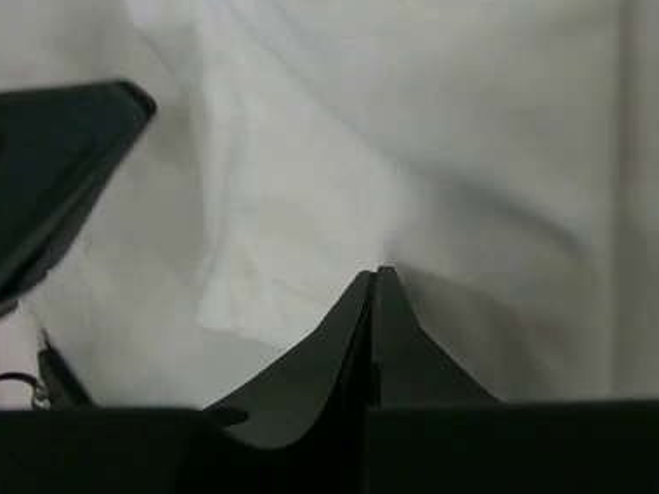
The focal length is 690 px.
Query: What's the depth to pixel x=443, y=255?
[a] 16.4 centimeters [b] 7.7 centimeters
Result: a
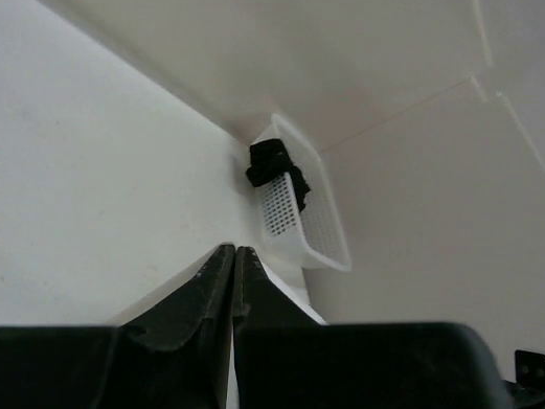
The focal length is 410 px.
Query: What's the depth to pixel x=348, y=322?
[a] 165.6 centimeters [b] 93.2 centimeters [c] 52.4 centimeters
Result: b
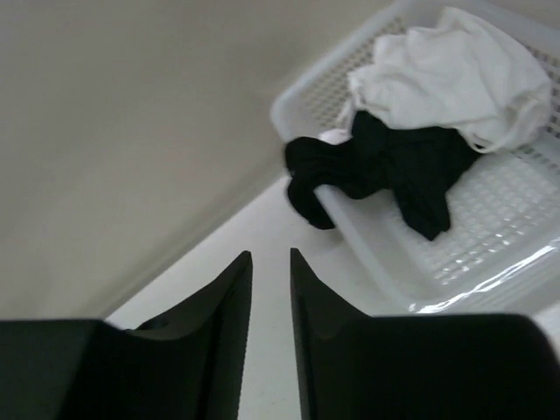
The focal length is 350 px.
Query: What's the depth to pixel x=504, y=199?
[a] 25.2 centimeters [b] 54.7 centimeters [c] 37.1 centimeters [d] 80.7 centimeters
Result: c
